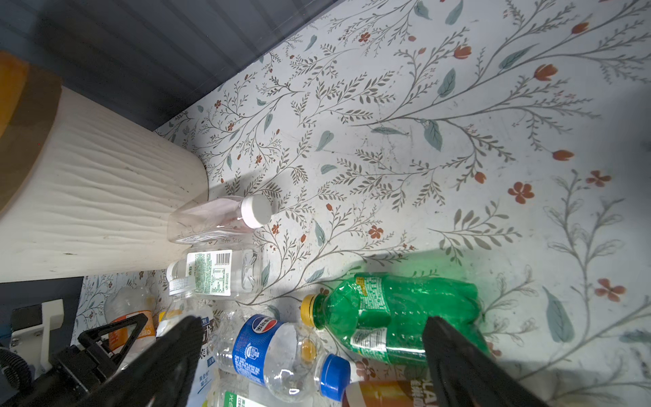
**Is the green bottle at (405, 310) at a distance of less than 7 cm from the tips of the gripper fingers? Answer in JSON.**
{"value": false}

